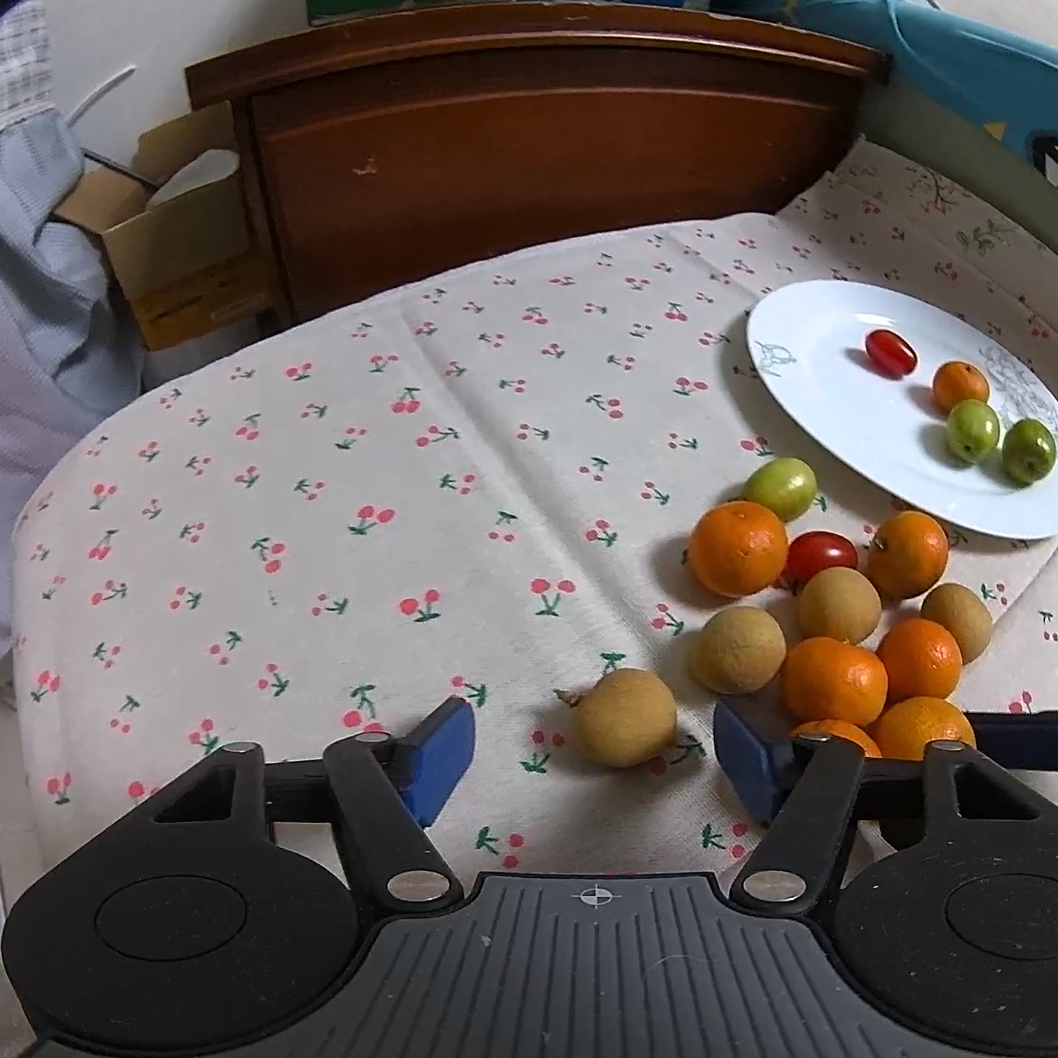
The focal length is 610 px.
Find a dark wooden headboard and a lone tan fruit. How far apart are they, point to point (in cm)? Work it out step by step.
Dark wooden headboard: at (548, 155), depth ≈ 33.1 cm
Lone tan fruit: at (626, 719), depth ≈ 15.7 cm
Offset in the image plane ≈ 30.9 cm
Depth offset = 33.1 - 15.7 = 17.4 cm
Distance = √(offset in the image plane² + depth offset²) = √(30.9² + 17.4²) = 35.5 cm
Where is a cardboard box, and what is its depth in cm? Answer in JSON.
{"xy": [166, 236], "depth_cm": 33.8}
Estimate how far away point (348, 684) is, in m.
0.177
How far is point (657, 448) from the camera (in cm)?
24.7
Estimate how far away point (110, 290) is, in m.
0.352
